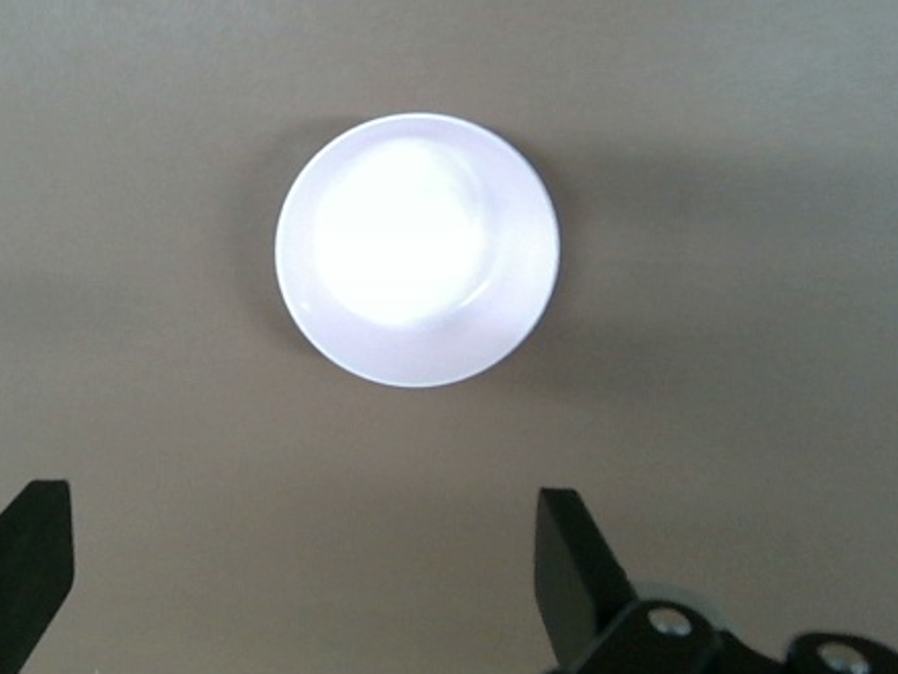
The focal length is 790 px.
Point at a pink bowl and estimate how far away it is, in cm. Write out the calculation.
Pixel: (418, 249)
Opposite edges: (273, 251), (560, 251)
Size in the image = 560 - 273 = 287 px
Real size: about 12.5 cm
Distance from the camera = focal length * real size / size in the image = 790 * 12.5 / 287 = 34.4 cm
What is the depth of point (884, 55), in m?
0.36
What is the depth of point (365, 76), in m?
0.37
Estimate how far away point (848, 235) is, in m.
0.37
